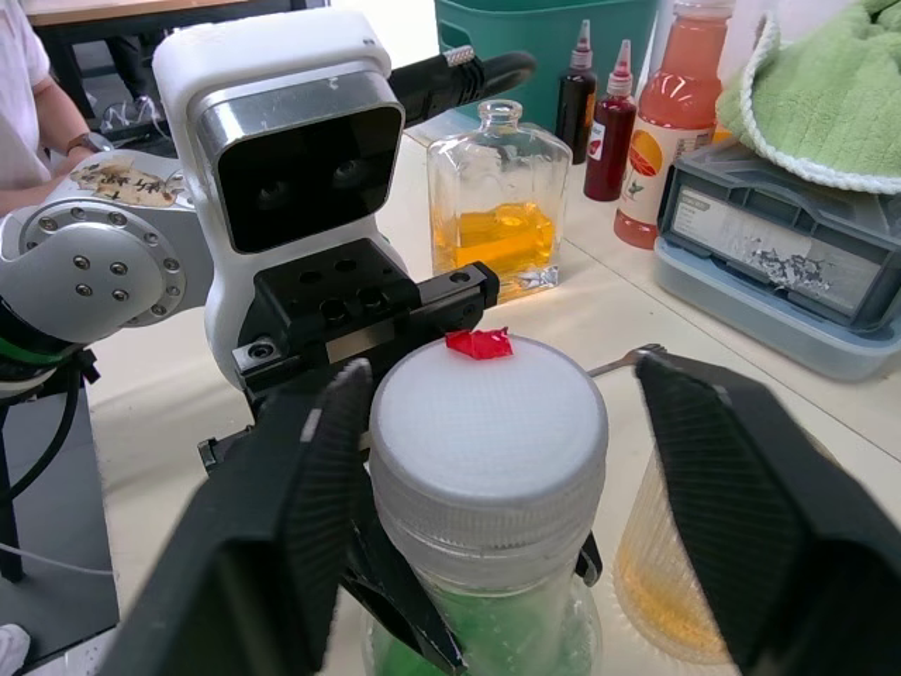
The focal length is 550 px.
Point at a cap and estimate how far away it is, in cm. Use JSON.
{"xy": [486, 423], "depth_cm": 9.3}
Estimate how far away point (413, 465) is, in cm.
8.7
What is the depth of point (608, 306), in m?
0.43
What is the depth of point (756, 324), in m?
0.38
